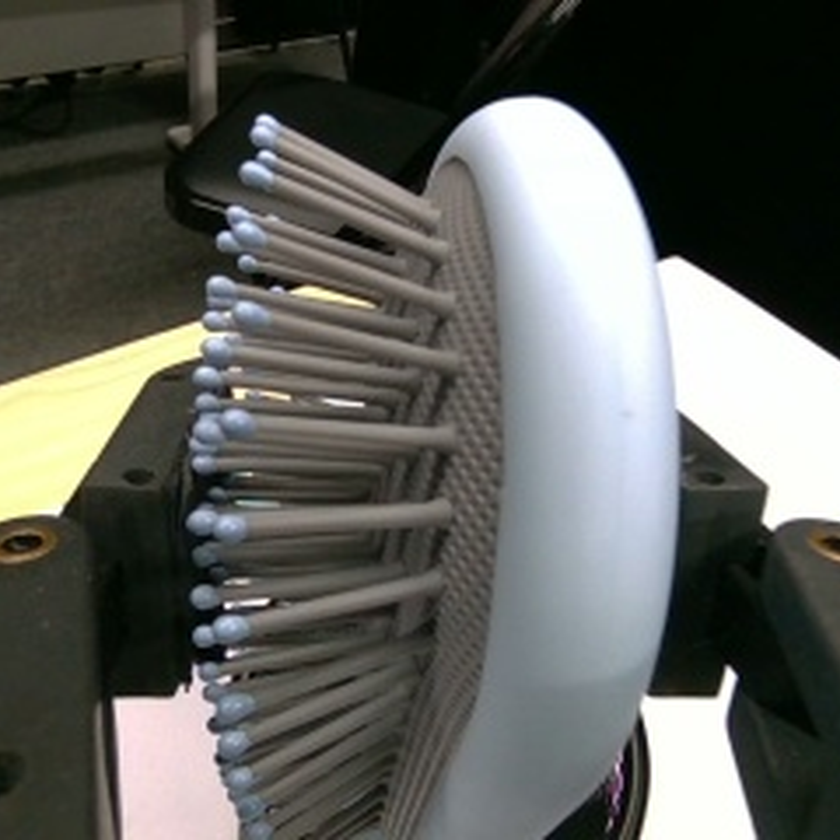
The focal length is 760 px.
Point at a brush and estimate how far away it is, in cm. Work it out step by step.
Position in the image: (432, 523)
Edge pixels: (194, 469), (677, 469)
Apparent size = 677 - 194 = 483 px
Actual size ≈ 5.0 cm
Distance = focal length * actual size / apparent size = 760 * 5.0 / 483 = 7.9 cm
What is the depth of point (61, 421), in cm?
36.0
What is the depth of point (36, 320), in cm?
131.0
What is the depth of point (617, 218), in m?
0.071
